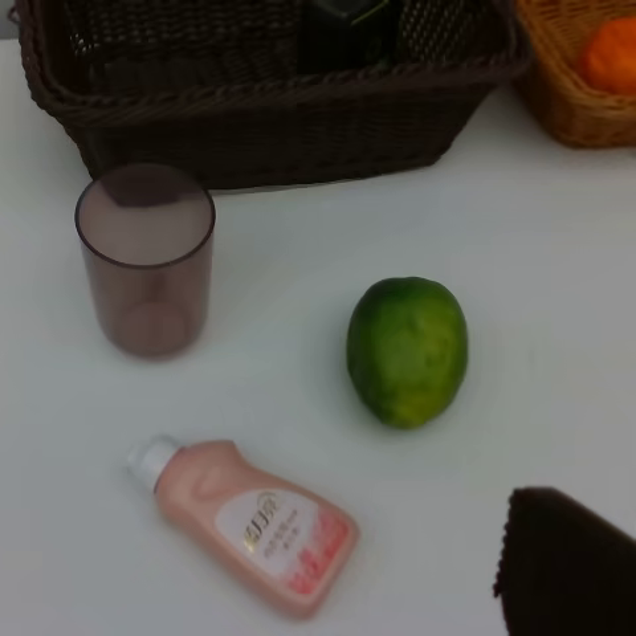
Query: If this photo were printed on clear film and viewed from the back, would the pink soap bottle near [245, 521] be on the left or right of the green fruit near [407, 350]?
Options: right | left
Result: right
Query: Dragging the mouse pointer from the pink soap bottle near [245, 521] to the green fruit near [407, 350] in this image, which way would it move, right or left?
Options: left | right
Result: right
